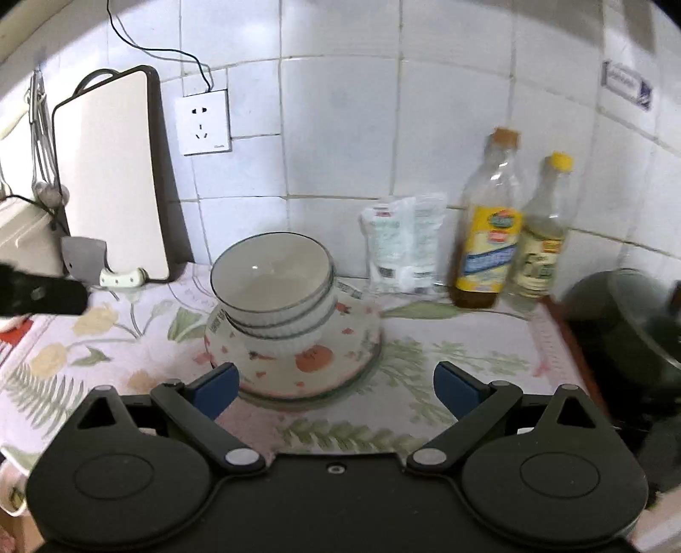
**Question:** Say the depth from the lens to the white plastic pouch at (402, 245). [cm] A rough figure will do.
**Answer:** 41

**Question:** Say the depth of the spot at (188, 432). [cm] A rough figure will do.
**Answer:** 6

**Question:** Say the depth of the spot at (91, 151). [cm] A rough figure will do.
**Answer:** 36

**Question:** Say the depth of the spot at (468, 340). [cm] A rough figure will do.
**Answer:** 40

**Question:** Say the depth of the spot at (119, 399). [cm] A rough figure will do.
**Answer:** 7

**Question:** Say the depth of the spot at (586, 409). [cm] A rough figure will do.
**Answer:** 6

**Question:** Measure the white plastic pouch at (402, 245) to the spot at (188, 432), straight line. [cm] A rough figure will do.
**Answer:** 38

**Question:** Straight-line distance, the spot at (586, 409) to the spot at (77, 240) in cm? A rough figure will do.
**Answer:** 69

